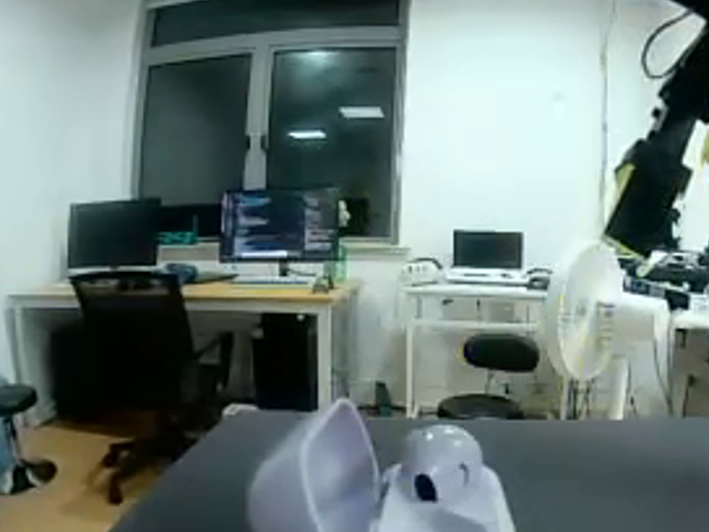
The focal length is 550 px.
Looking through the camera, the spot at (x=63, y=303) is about two hundred twenty-five centimetres away.
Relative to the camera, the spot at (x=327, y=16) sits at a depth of three hundred centimetres.
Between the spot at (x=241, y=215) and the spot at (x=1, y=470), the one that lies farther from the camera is the spot at (x=241, y=215).
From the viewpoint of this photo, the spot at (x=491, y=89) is two hundred seventy-five centimetres away.
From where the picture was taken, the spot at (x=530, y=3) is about two hundred sixty-seven centimetres away.
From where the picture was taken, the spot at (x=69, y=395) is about two hundred sixty-eight centimetres away.
